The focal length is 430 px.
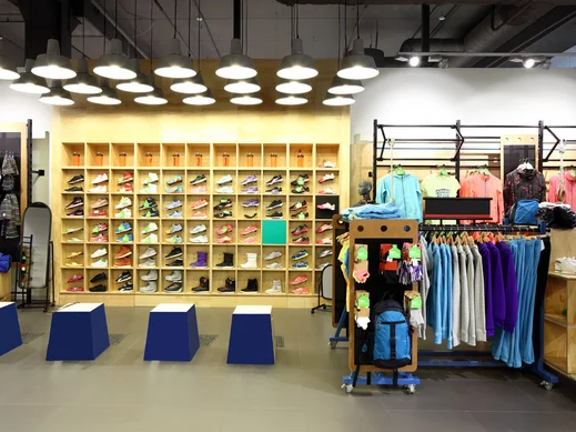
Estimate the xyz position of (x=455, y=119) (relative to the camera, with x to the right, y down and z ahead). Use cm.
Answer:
(268, -154, 685)

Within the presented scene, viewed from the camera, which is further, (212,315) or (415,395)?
(212,315)

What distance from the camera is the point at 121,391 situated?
339 centimetres

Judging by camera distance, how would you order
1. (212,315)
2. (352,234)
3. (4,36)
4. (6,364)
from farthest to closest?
(4,36) > (212,315) > (6,364) > (352,234)

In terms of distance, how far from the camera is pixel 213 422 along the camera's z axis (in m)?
2.90

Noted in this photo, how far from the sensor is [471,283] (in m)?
3.57

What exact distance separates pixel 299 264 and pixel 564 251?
12.5 ft

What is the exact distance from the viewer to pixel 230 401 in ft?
10.6

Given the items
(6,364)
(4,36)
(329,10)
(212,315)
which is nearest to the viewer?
(6,364)

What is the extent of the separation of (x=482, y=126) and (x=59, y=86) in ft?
19.2

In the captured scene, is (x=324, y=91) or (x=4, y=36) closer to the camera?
(x=324, y=91)

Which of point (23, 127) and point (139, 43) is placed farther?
point (139, 43)

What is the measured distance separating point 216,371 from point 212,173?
356cm

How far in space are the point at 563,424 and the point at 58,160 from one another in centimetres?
695

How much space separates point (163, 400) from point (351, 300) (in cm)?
164

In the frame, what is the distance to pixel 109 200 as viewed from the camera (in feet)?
22.0

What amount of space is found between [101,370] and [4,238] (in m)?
3.84

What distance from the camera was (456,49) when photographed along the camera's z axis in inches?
317

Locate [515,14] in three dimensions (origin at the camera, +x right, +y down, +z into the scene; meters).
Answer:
(3.07, -2.71, 5.79)

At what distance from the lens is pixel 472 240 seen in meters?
3.73

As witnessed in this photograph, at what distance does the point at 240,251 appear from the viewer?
6.87 meters

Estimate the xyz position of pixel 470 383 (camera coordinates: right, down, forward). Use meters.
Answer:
(1.55, 1.43, 3.66)

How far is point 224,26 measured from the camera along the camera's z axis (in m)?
8.06
